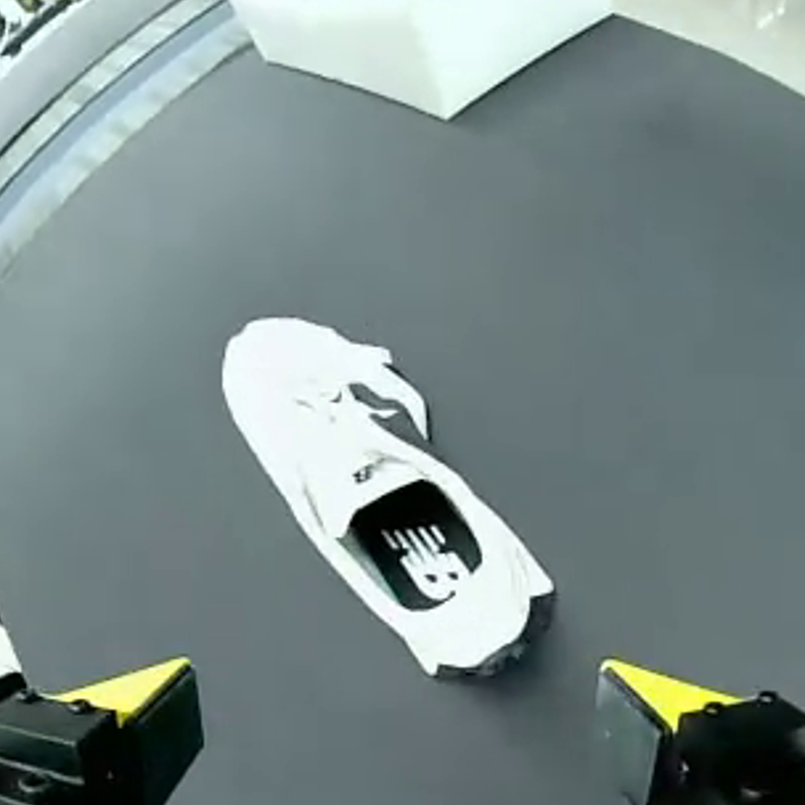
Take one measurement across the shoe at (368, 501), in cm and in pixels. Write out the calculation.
Real size ≈ 7.5 cm
Opposite edges: (313, 540), (433, 456)
Size in pixels = √((433 - 313)² + (540 - 456)²) = 146 px
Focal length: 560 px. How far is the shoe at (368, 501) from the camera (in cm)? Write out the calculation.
Depth = focal length × real size / size in pixels = 560 × 7.5 / 146 = 28.8 cm
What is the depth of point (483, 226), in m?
0.424
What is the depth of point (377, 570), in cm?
31.5
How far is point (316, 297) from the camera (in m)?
0.448
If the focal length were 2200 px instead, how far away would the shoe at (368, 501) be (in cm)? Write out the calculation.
Depth = focal length × real size / size in pixels = 2200 × 7.5 / 146 = 113.0 cm
